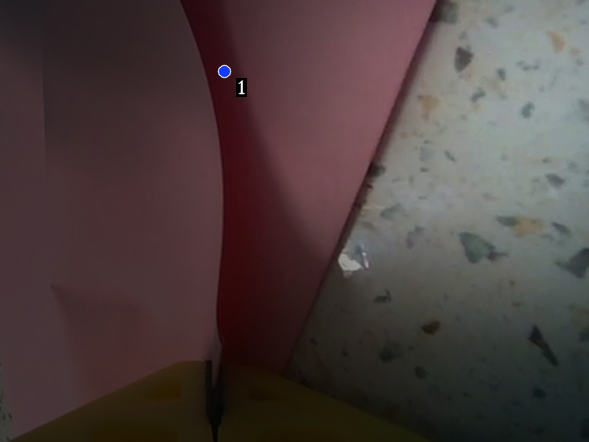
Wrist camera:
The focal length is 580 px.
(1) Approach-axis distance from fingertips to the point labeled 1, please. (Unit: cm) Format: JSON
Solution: {"value_cm": 1.2}
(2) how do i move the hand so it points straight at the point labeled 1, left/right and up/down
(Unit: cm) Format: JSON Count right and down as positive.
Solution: {"right_cm": 0.1, "down_cm": -5.0}
